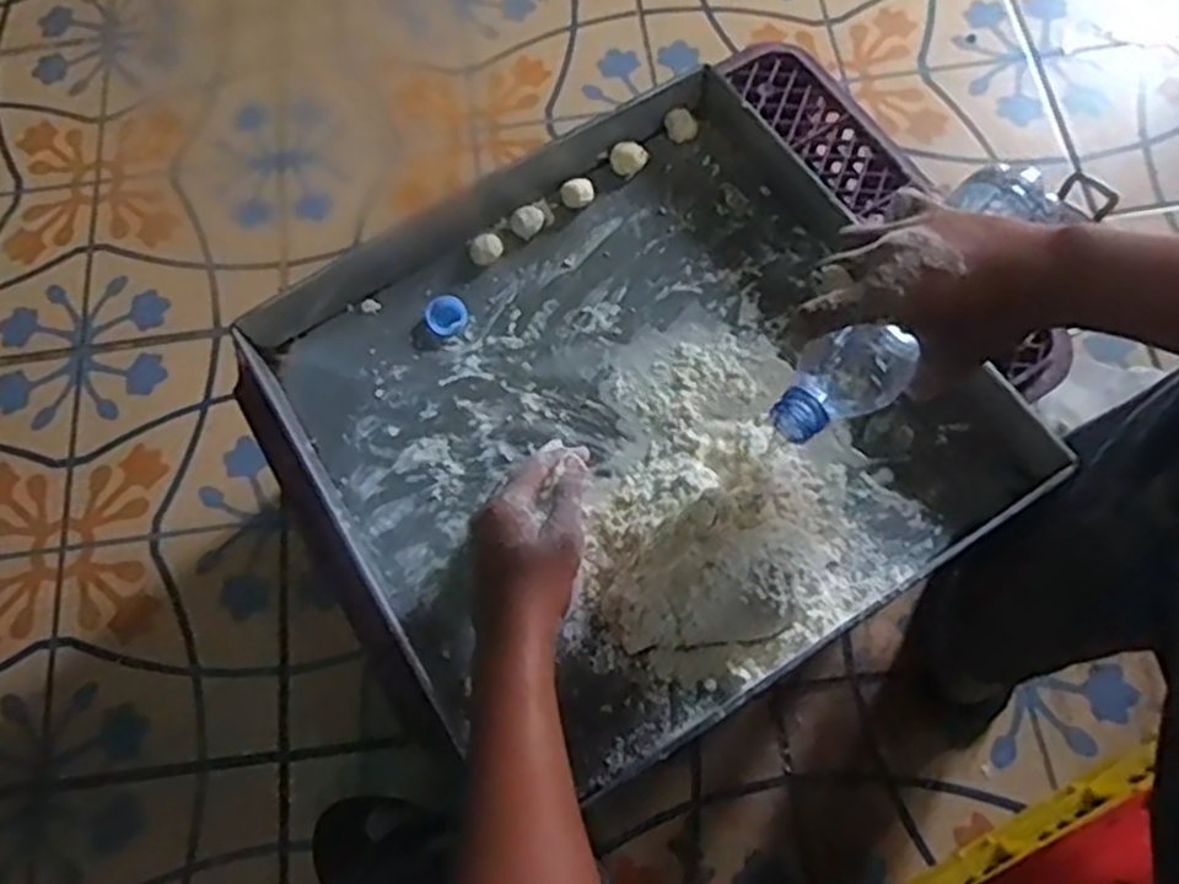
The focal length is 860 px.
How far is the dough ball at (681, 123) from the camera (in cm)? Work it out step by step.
Edge pixels: (680, 107), (680, 144)
Actual size ≈ 3.2 cm
Size in pixels = 144 − 107 = 37 px
Depth = focal length × actual size / size in pixels = 860 × 3.2 / 37 = 74.4 cm
